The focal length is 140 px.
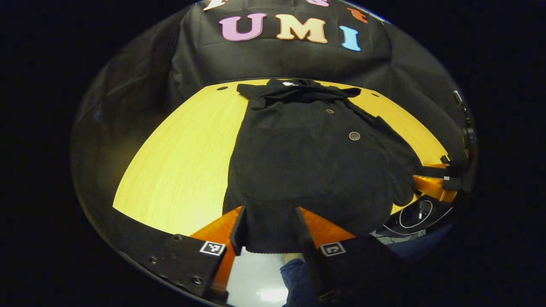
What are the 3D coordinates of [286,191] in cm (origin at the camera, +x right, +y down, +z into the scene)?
(1.7, 4.9, 15.5)

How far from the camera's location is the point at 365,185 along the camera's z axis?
15.1cm

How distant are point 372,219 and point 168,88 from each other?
3.544 ft

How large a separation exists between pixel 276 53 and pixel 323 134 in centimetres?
79.7

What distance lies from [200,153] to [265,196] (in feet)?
0.468

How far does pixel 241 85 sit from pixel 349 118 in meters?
0.355

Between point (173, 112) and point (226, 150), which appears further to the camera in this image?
point (173, 112)

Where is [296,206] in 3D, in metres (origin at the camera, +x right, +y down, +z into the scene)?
(0.027, 0.066, 0.141)

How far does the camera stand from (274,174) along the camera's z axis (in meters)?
0.174

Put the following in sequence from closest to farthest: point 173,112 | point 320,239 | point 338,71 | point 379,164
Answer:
point 320,239 < point 379,164 < point 173,112 < point 338,71

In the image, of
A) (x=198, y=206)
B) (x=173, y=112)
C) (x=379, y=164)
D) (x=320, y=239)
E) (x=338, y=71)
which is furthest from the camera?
(x=338, y=71)

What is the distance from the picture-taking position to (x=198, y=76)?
70.3 cm

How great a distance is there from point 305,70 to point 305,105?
2.088ft

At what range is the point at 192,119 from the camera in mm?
305

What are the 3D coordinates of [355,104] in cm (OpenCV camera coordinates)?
(27.3, -19.1, 35.7)

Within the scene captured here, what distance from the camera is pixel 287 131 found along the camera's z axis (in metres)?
0.238

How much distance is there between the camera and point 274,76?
0.754 metres

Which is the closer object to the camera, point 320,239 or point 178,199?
point 320,239

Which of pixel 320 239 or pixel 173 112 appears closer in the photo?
pixel 320 239

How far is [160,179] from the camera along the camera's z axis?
164mm

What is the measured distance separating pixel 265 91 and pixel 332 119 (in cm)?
19.0

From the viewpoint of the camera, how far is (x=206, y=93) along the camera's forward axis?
1.592 ft

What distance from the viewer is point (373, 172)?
0.534ft
